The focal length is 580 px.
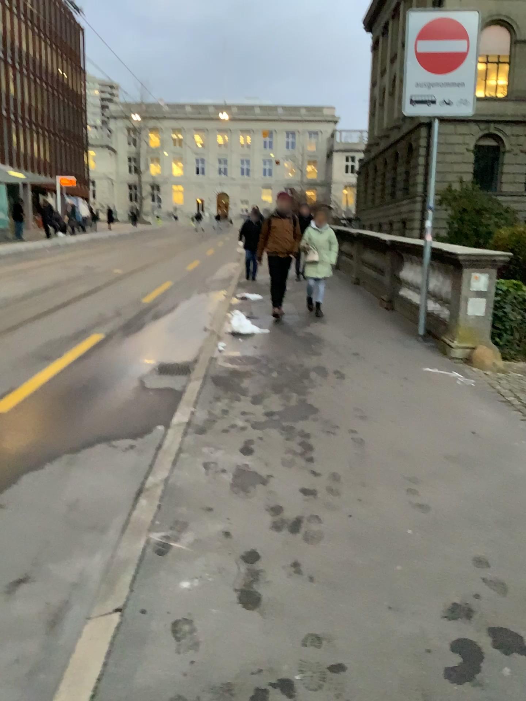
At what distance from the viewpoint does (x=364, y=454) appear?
3662 millimetres

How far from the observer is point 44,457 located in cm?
387

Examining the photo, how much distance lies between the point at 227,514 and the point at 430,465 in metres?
1.30

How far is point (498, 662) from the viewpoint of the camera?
1967 mm

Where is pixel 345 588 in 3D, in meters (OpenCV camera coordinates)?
(0.34, 1.00, 2.36)

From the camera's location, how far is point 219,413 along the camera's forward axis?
4441 millimetres

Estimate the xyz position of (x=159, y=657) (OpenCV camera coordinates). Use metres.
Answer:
(-0.36, 1.09, 2.02)

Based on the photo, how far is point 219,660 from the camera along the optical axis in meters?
2.00

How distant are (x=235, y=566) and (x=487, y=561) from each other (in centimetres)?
109

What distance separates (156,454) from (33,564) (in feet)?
4.13

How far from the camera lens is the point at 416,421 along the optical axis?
420cm

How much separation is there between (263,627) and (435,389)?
3262mm

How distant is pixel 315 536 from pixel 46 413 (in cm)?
271

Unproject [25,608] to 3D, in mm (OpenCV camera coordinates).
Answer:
(-980, 1096, 2410)

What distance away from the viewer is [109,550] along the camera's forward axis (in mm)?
2770

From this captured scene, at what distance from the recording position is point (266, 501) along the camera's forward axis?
10.2ft

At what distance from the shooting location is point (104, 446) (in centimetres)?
405
